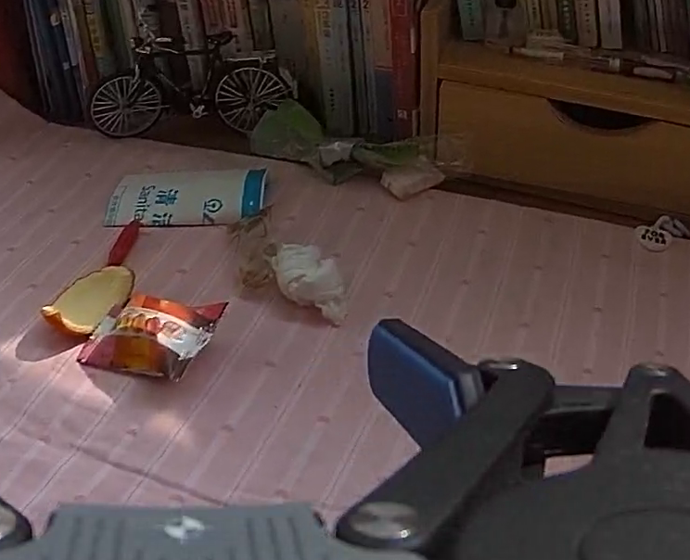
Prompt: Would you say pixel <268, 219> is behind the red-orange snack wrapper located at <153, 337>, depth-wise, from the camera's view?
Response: Yep.

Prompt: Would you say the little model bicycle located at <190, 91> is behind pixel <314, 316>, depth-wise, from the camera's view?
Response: Yep.

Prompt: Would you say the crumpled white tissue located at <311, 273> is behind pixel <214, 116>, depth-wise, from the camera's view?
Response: Nope.

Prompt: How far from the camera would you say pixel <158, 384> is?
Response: 38.6 cm.

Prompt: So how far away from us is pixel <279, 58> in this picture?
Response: 57.3 cm.

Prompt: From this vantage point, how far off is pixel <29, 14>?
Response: 53.6 cm.

